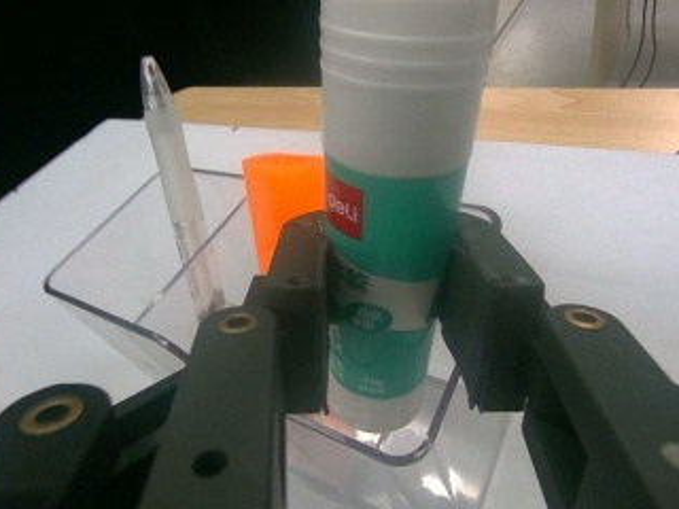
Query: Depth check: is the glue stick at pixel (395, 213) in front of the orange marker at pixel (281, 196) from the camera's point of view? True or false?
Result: true
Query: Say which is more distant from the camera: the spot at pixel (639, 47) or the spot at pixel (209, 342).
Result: spot at pixel (639, 47)
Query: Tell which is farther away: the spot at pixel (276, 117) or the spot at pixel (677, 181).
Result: spot at pixel (276, 117)
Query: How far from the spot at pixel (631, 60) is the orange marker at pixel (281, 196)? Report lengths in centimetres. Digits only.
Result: 173.3
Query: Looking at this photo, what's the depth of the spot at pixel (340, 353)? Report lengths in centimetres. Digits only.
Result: 10.3
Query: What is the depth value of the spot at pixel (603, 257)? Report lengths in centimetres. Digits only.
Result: 21.3
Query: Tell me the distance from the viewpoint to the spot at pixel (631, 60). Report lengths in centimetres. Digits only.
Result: 144.2
